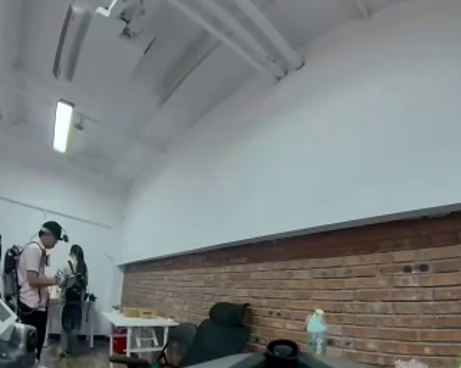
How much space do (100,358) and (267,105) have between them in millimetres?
3729

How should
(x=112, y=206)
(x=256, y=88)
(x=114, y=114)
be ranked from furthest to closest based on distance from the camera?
(x=112, y=206)
(x=114, y=114)
(x=256, y=88)

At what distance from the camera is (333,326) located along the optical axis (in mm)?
825

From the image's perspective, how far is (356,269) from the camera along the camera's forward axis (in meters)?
0.88

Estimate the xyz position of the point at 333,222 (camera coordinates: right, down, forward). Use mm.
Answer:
(491, 166, 953)

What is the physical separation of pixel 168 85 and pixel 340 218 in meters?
2.62

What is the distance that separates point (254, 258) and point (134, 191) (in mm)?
3740

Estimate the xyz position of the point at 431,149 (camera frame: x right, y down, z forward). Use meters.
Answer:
(0.842, -0.213, 0.721)

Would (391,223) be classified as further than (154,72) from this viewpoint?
No

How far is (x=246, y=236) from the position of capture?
1402mm

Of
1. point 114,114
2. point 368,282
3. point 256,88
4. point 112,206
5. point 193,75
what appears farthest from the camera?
point 112,206

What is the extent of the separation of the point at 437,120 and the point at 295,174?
0.81m

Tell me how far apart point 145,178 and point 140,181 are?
0.42 metres

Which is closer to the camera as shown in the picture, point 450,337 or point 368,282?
point 450,337

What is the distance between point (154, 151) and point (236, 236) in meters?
2.88

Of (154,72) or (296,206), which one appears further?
(154,72)

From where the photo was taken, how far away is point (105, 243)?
408.8 centimetres

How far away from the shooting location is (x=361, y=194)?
0.90 metres

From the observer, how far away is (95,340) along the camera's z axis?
3085 mm

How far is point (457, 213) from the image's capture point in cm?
62.1

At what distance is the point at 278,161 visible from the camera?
1.45 m

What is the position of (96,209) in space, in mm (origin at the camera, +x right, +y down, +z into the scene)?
(-2681, 367, 4268)

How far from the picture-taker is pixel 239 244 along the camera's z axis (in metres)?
1.62
